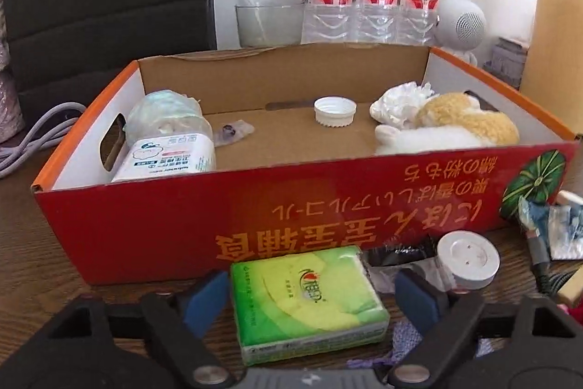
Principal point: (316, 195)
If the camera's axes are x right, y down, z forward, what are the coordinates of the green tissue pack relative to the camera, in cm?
-0.2, 5.2, 14.4
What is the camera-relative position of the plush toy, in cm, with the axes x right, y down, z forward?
9.9, -4.1, 21.8
